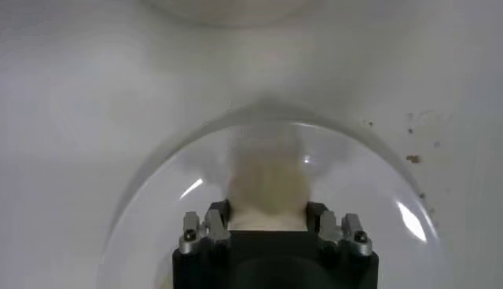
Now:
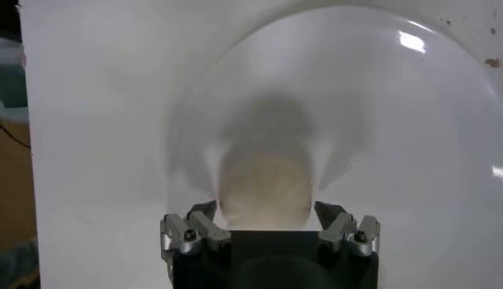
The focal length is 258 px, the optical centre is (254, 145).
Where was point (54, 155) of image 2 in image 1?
out of view
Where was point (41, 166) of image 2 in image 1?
out of view
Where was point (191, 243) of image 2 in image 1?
on the gripper
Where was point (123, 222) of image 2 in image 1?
out of view
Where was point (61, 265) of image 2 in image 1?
out of view
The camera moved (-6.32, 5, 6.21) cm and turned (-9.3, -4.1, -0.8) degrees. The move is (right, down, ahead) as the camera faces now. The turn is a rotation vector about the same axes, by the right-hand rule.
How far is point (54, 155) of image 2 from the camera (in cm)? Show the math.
Match in image 1: out of view, so can't triangulate
Depth by eye ~ 23.9 cm
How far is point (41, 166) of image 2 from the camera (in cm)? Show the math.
Match in image 1: out of view, so can't triangulate
Depth by eye ~ 24.0 cm
